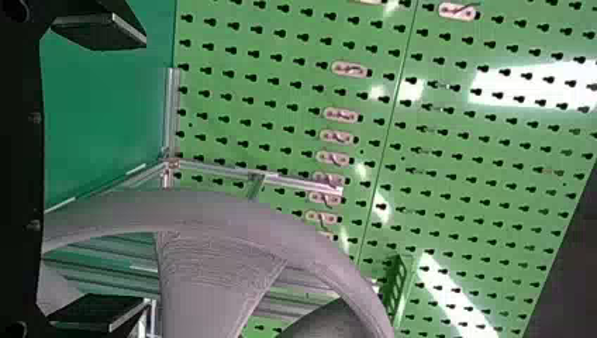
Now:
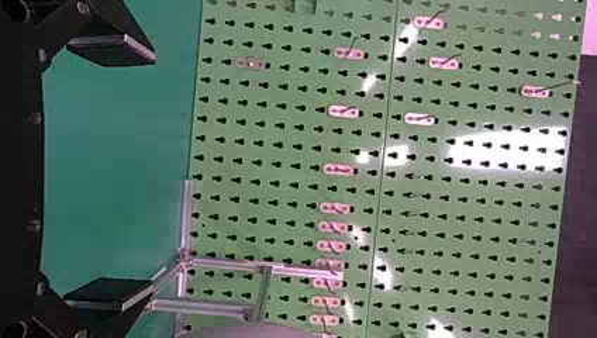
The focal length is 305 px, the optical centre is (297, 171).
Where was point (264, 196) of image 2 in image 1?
[259, 95]
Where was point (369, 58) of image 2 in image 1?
out of view
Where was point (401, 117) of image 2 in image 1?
[435, 8]
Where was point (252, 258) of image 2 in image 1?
[244, 165]
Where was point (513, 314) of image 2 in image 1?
[519, 246]
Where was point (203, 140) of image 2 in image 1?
[190, 21]
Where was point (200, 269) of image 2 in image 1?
[187, 173]
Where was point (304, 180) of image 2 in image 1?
[308, 81]
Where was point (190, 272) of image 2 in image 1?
[176, 175]
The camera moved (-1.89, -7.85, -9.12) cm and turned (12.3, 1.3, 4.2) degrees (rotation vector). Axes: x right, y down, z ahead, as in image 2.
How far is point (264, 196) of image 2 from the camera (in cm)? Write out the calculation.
In image 1: (259, 95)
Lens distortion: small
Without the rotation = (259, 95) rotated by (-12.3, -1.3, -4.2) degrees = (250, 165)
Disparity in y = 165 − 196 = -31 px
Pixels from centre = 165 − 171 = -6 px
Depth = (focal length × move down − pixels from centre × move ahead) / disparity = (305 × (-7.85) − (-6) × (-9.12)) / (-31) = (-2394.25 − 54.72) / (-31) = -2448.97 / (-31) = 79.0 cm
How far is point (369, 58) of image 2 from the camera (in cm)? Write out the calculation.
In image 1: out of view, so can't triangulate
Depth by eye ≈ 78.0 cm
